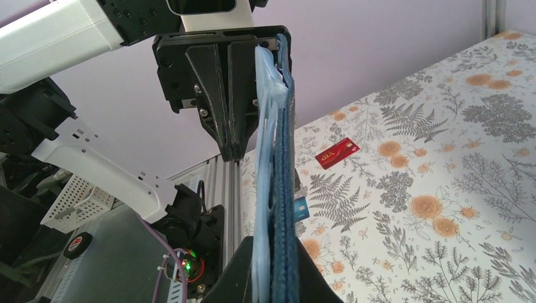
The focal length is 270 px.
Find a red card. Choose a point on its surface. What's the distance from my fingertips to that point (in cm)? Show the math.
Where the fingertips would meet: pixel (274, 250), depth ≈ 9.5 cm
Red card: pixel (334, 154), depth ≈ 58.3 cm
Forward = object depth − fingertip depth = 58.3 − 9.5 = 48.8 cm
Right of the fingertips ≈ 13.7 cm
Down from the fingertips ≈ -3.2 cm
Total distance = √(forward² + right² + down²) = √(48.8² + 13.7² + (-3.2)²) = 50.8 cm
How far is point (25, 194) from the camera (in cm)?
251.2
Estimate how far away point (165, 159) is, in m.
0.792
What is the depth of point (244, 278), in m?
0.065
